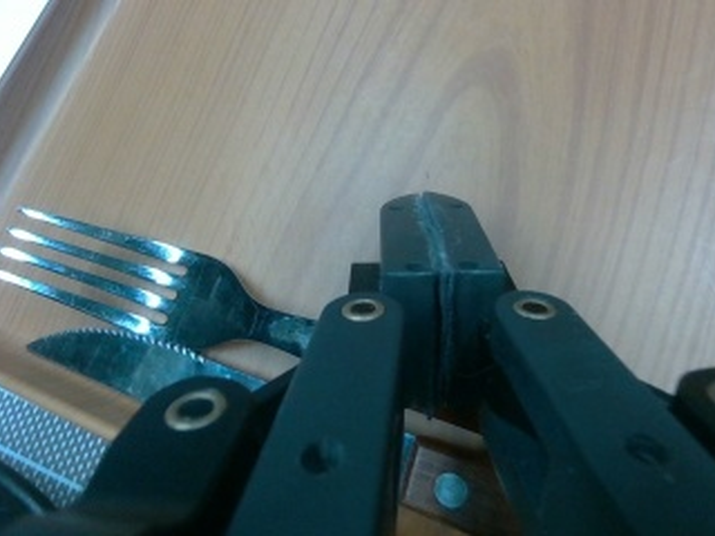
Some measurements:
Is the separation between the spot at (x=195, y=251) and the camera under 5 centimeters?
nope
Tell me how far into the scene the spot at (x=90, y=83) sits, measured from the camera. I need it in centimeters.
about 16.1 centimeters
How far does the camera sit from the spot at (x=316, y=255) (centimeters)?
about 11.8 centimeters
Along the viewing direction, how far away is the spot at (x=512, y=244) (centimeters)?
about 10.6 centimeters
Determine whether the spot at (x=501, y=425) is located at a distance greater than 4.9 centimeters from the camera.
yep
